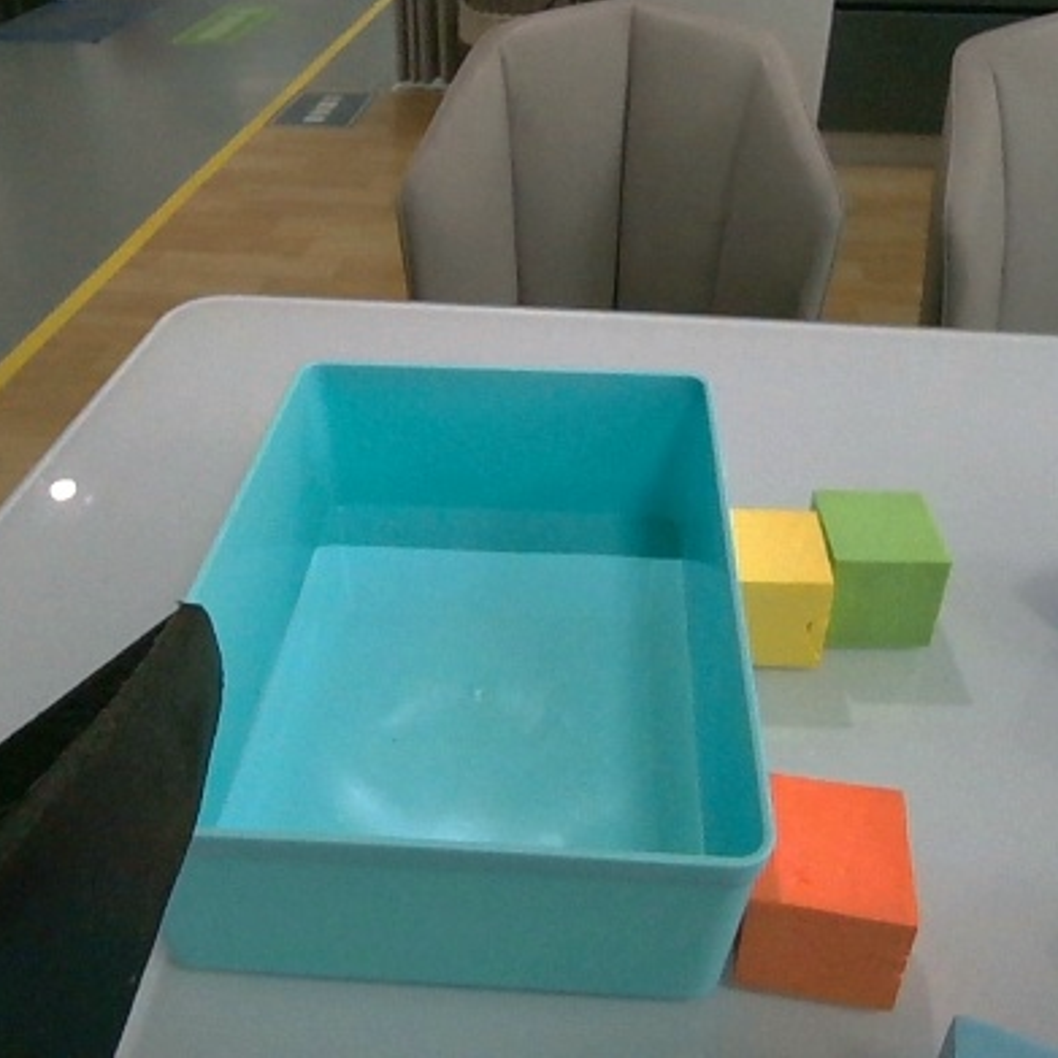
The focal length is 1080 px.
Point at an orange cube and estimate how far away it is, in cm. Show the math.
Pixel: (829, 924)
Edge pixels: (816, 997), (853, 786)
Size in the image = sqrt((853 - 816)**2 + (997 - 786)**2) = 214 px
True size ~ 8.1 cm
Distance = focal length * true size / size in the image = 1080 * 8.1 / 214 = 40.9 cm
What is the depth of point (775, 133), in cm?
100.7
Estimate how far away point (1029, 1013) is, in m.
0.417
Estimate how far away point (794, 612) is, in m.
0.552
